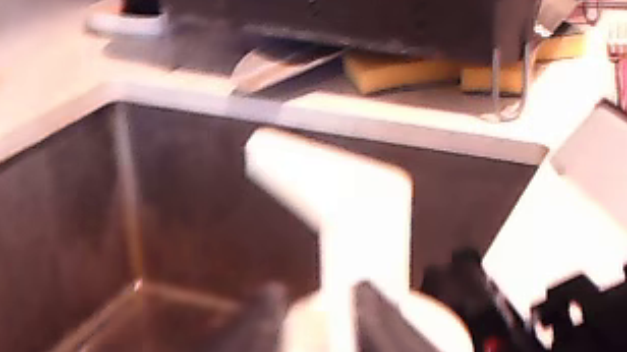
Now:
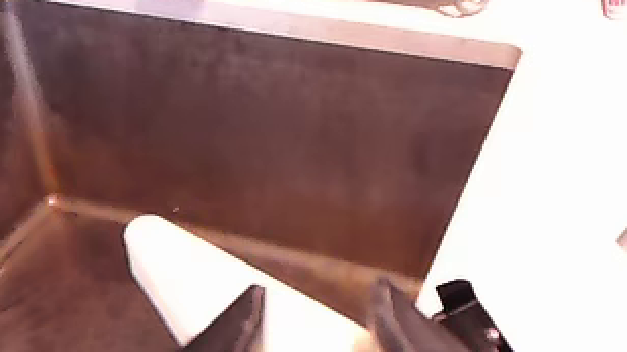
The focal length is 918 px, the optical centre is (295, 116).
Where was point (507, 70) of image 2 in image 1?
[535, 166]
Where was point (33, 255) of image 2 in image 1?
[120, 328]
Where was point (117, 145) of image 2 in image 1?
[200, 233]
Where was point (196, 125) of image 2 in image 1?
[270, 214]
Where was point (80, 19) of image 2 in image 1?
[178, 121]
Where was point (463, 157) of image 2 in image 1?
hidden
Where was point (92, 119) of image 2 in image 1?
[180, 209]
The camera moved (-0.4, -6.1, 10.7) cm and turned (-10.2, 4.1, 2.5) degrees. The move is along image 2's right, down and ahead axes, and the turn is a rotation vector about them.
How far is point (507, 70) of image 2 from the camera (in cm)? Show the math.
In image 1: (535, 166)
Lens distortion: small
With the camera's turn undone = (535, 166) rotated by (10.2, -4.1, -2.5) degrees = (466, -7)
Parallax in y = -7 - 70 = -77 px
Pixels from centre = -7 - 116 = -123 px
Depth = (focal length * move down - pixels from centre * move ahead) / parallax = (918 * (-6.1) - (-123) * 10.7) / (-77) = (-5599.8 - (-1316.1)) / (-77) = -4283.7 / (-77) = 55.6 cm
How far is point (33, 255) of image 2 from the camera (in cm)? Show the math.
In image 1: (120, 328)
Lens distortion: small
With the camera's turn undone = (120, 328) rotated by (10.2, -4.1, -2.5) degrees = (62, 172)
Parallax in y = 172 - 255 = -83 px
Pixels from centre = 172 - 116 = 56 px
Depth = (focal length * move down - pixels from centre * move ahead) / parallax = (918 * (-6.1) - 56 * 10.7) / (-83) = (-5599.8 - 599.2) / (-83) = -6199 / (-83) = 74.7 cm
